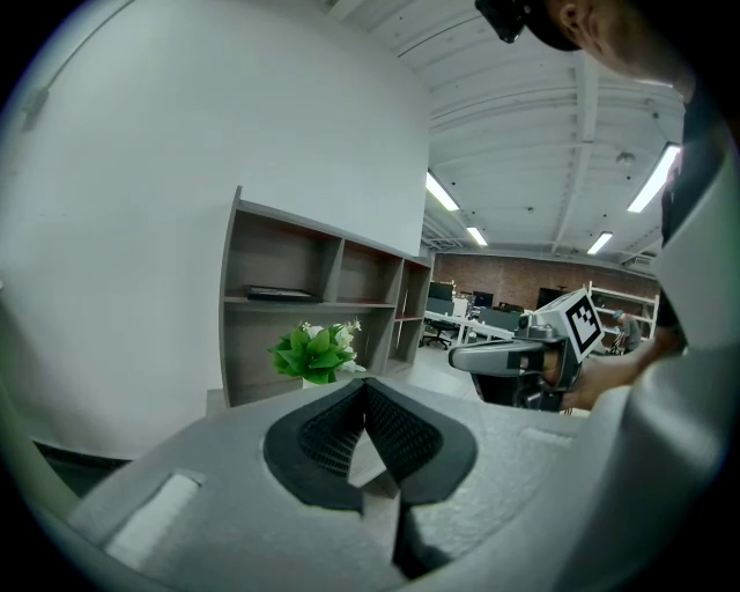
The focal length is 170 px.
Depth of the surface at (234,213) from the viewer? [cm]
Roughly 31.9 centimetres

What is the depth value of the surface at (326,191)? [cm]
Roughly 60.1 centimetres

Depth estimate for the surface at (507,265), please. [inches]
Roughly 174.2 inches

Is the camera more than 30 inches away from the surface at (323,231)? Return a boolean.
False

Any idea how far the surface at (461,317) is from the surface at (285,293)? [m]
Roughly 2.873 metres

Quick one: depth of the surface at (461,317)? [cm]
Roughly 268.5 centimetres

